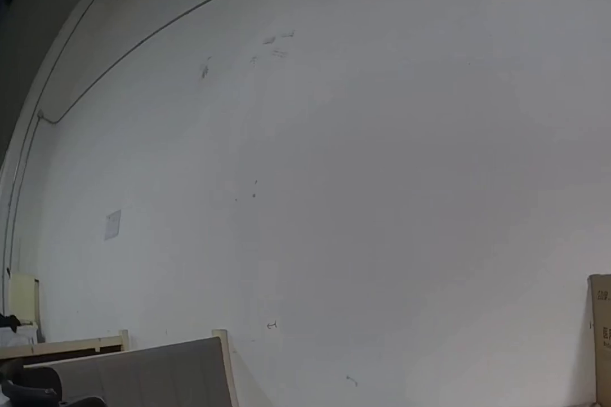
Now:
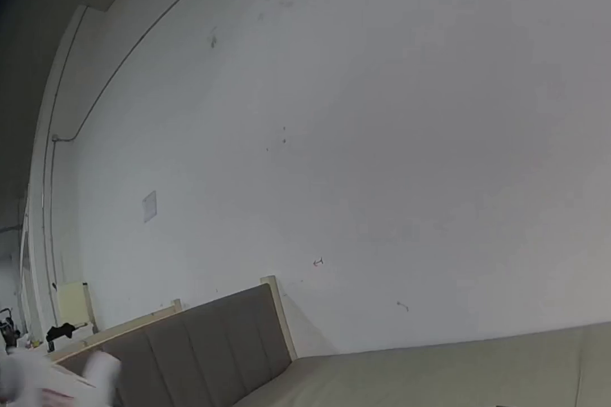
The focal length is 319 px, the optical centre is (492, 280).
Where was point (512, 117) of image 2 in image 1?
[474, 208]
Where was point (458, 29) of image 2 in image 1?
[434, 114]
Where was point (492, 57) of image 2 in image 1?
[463, 146]
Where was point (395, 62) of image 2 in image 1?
[371, 137]
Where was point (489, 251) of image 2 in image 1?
[440, 336]
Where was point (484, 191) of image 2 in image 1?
[440, 277]
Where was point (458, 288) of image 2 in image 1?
[407, 369]
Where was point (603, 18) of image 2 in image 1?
[571, 118]
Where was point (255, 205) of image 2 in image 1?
[216, 253]
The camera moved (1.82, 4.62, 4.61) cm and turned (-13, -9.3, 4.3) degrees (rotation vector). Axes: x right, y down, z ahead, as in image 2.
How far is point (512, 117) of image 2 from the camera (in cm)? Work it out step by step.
Match in image 1: (474, 208)
Lens distortion: too large to triangulate
Estimated depth: about 102.3 cm
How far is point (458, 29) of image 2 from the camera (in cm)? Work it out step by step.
Match in image 1: (434, 114)
Lens distortion: too large to triangulate
Estimated depth: about 96.3 cm
